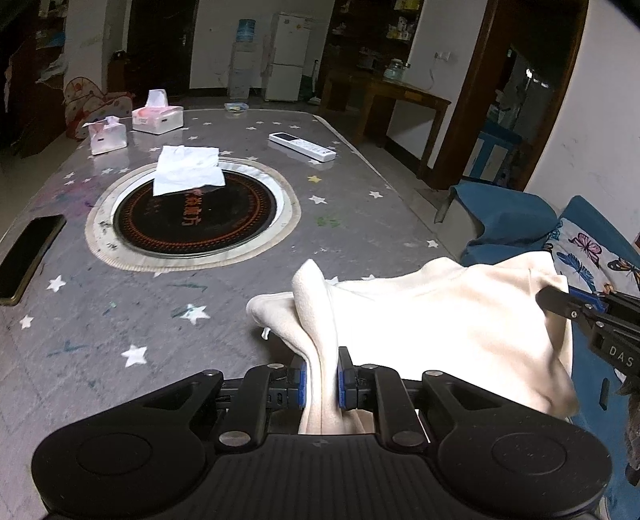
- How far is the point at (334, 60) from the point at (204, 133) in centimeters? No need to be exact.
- About 415cm
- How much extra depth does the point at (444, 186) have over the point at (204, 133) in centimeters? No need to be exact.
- About 177cm
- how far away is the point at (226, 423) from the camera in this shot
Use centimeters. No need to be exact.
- About 7cm
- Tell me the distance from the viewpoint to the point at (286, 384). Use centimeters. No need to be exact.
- About 10cm
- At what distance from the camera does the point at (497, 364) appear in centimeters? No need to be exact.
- About 17cm
